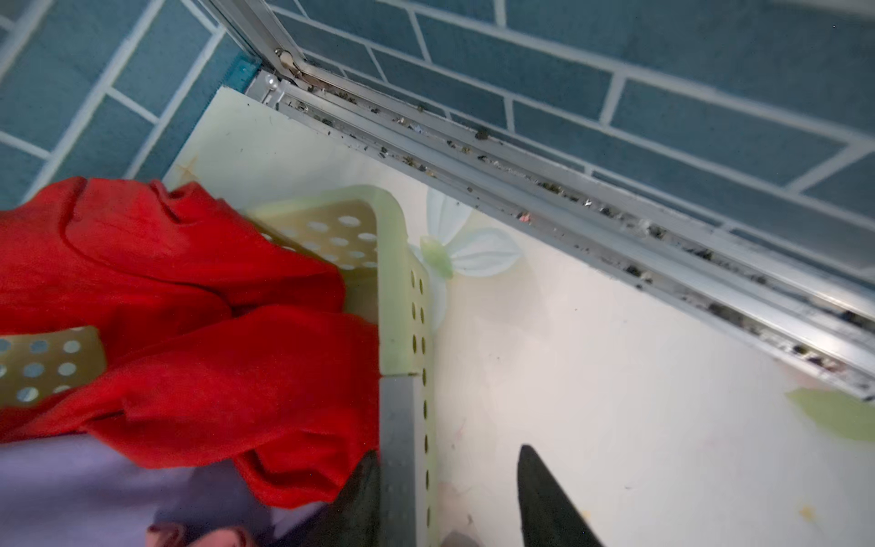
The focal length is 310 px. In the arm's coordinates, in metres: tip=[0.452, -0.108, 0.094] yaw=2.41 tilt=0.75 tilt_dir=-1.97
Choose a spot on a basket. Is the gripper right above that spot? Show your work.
Basket: at (344, 226)
Where the gripper would land: (439, 457)
Error right in the picture ≈ -0.051 m
Error up in the picture ≈ 0.083 m
Picture right, in the arm's axes = (cos(yaw), sin(yaw)) = (cos(2.41), sin(2.41)) = (-0.744, 0.668)
Picture up, in the arm's axes = (-sin(yaw), cos(yaw)) = (-0.668, -0.744)
Move = error right * picture right + error up * picture up = -0.051 * (-0.744, 0.668) + 0.083 * (-0.668, -0.744) = (-0.018, -0.096) m
Target = tip + move = (0.452, -0.108) + (-0.018, -0.096) = (0.434, -0.204) m
Length of the move = sqrt((-0.018)^2 + (-0.096)^2) = 0.098 m
Lined up (within 0.02 m)? 0.098 >= 0.02, so no
